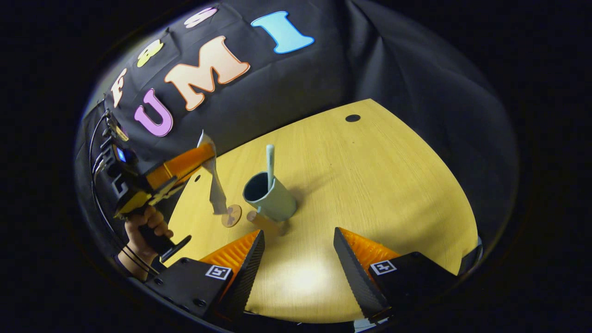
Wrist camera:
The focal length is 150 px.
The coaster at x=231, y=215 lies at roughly 38 centimetres from the camera.
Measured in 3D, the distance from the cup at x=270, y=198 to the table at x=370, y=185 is 20 centimetres.
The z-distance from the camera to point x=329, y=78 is 50 centimetres.
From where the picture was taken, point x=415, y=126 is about 51 centimetres away.
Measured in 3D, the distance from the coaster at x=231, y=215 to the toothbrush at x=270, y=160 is 25 centimetres.
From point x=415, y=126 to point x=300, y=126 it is 56 centimetres.
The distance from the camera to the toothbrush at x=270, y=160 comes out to 24 centimetres.
